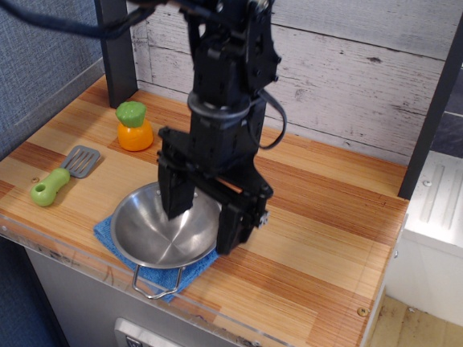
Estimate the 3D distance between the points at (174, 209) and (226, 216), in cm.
6.6
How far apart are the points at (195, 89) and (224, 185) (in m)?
0.074
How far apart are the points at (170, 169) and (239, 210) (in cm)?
6.5
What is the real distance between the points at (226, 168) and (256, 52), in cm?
8.3
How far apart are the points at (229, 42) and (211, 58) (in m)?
0.021
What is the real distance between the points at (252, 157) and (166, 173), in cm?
6.4
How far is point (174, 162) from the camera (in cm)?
35.9
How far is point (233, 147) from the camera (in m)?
0.323
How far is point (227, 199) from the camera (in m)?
0.336
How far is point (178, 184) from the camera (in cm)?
37.5
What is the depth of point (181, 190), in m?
0.376
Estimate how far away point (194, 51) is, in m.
0.299
